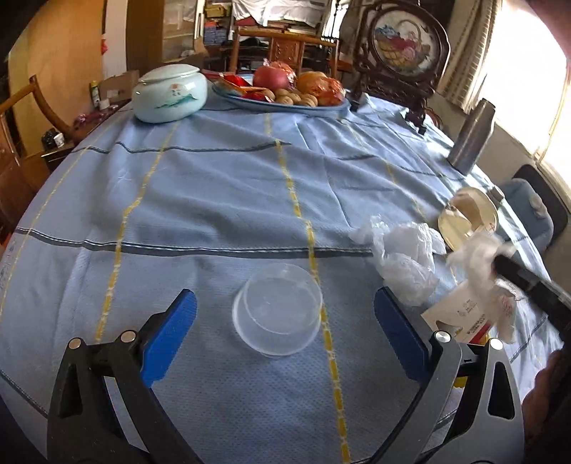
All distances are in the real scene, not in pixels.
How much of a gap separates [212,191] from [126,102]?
6.686 feet

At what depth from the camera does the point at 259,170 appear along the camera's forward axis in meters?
0.233

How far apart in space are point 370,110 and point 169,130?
0.494m

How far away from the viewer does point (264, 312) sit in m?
0.134

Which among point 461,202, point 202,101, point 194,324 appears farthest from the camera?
point 202,101

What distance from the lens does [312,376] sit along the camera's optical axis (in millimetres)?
111

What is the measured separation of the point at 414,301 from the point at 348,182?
15.1cm

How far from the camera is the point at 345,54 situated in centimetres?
209.9

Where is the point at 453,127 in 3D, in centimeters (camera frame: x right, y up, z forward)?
(114.2, 69.8, 106.5)

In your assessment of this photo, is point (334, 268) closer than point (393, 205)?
Yes

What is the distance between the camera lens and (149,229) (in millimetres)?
157

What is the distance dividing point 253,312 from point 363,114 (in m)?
0.514

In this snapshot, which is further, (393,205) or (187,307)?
(393,205)

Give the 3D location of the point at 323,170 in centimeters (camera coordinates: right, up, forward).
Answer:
(4.3, 6.8, 24.7)

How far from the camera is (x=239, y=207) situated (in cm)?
18.9

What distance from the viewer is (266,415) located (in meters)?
0.091

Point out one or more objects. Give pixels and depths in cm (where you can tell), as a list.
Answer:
- fruit plate [285,91]: 38.0 cm
- tissue [474,257]
- pale green lidded jar [169,93]: 24.9 cm
- framed screen [399,53]
- blue tablecloth [213,199]: 19.1 cm
- metal flask [470,137]

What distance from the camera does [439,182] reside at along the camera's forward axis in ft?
1.007
